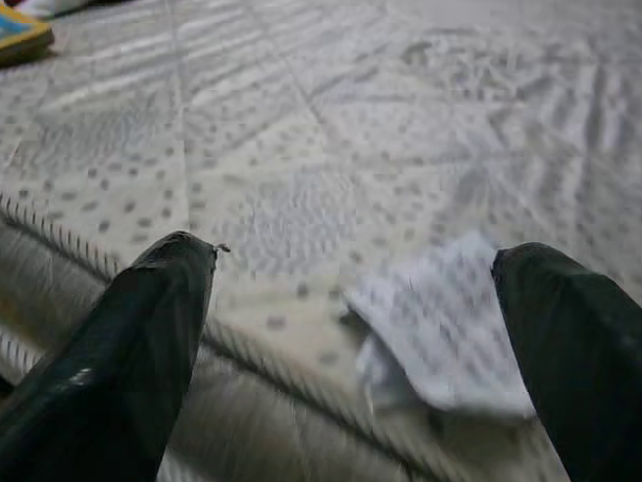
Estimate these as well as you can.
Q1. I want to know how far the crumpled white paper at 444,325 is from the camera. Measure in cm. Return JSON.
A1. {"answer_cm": 16.4}

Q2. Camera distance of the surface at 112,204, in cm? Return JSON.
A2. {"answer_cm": 23.6}

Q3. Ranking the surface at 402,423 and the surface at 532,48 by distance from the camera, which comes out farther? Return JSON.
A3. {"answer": "surface at 532,48"}

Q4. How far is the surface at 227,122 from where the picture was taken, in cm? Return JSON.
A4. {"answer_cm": 31.8}

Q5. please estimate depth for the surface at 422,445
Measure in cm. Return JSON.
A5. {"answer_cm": 15.3}

